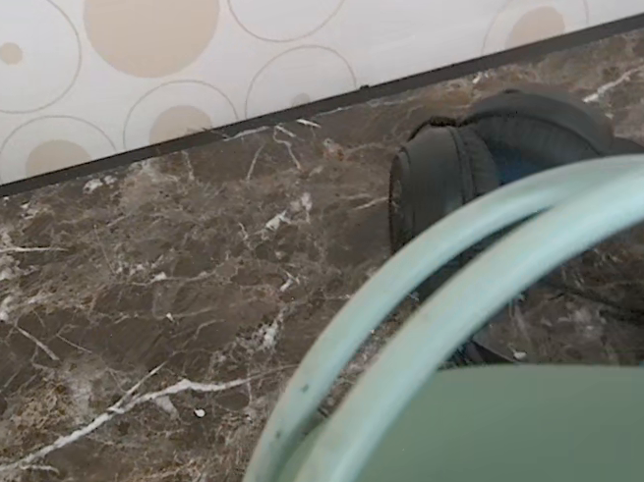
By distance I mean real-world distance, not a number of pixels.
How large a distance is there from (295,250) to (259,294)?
0.042 metres

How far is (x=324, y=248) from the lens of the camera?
487 mm

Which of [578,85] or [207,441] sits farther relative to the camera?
[578,85]

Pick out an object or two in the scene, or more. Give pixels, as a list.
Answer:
- black headphones [486,158]

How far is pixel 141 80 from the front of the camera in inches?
21.00

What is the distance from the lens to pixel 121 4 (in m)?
0.480

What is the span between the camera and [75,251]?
1.600 ft

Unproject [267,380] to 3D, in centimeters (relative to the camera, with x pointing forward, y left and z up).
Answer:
(43.0, 3.8, -8.5)

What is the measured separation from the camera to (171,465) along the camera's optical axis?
15.70 inches

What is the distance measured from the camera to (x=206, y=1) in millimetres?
503

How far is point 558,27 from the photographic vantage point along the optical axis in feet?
2.103

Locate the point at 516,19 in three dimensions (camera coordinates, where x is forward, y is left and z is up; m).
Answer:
(0.619, -0.170, 0.188)

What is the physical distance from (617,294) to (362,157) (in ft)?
0.664

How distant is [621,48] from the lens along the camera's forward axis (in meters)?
0.599

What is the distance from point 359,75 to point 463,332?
0.543 meters

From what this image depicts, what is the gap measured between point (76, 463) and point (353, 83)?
1.260ft

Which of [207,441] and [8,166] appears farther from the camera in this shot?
[8,166]
